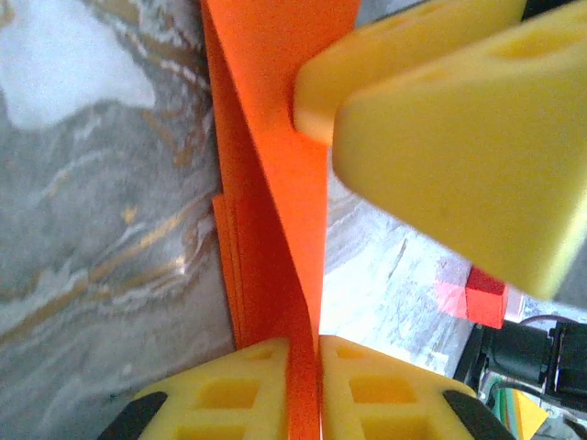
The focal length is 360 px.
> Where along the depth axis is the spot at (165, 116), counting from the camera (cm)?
6.4 cm
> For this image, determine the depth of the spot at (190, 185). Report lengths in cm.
7.1 cm
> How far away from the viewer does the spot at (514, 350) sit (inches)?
15.0 in
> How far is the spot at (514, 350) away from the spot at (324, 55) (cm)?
41.5 cm
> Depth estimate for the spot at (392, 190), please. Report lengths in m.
0.057 m
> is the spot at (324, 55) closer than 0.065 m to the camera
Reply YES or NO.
NO
